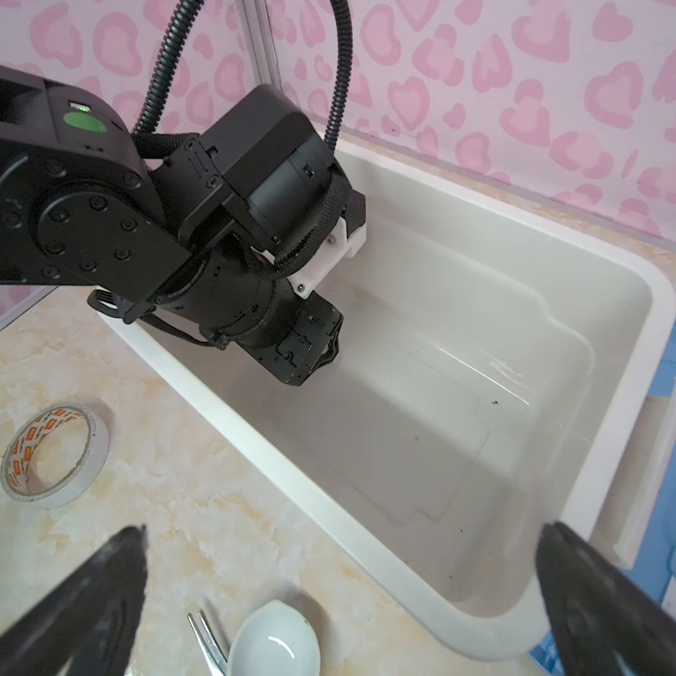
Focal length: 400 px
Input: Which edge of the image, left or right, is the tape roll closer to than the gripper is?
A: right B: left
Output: B
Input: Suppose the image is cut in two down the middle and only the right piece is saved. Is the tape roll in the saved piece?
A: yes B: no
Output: B
